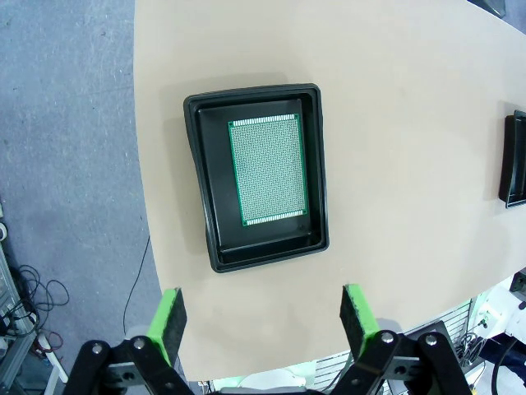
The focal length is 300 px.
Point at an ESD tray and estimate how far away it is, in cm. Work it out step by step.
Pixel: (212, 189)
Opposite edges: (200, 184), (323, 167)
Span in the image = sqrt((323 - 200)^2 + (184 - 167)^2) = 124 px
Real span ≈ 13.1 cm
Distance = focal length * real span / span in the image = 300 * 13.1 / 124 = 31.7 cm
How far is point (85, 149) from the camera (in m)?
1.036
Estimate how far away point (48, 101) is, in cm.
93.5
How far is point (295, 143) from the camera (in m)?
0.329
